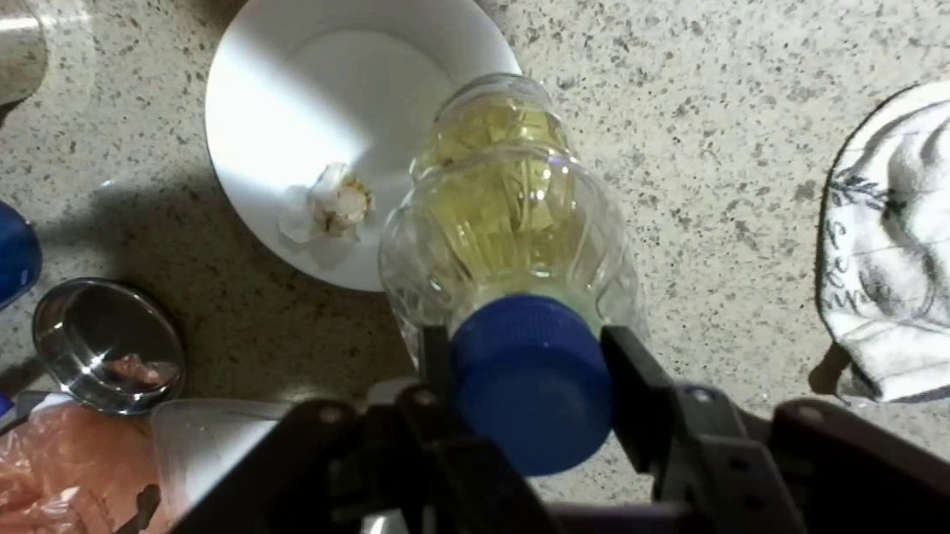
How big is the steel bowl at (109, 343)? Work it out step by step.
Physical size ≈ 13.0 cm
Opposite edges: (72, 279), (147, 412)
Apparent size = √((147 − 72)² + (412 − 279)²) = 153 px
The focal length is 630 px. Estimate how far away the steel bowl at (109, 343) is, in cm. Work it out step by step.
Depth = focal length × physical size ÷ apparent size = 630 × 13.0 ÷ 153 = 53.5 cm
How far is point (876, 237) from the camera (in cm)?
40.4
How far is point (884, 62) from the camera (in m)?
0.375
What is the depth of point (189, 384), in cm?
55.6
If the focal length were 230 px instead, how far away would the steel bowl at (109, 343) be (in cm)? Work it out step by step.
Depth = focal length × physical size ÷ apparent size = 230 × 13.0 ÷ 153 = 19.5 cm
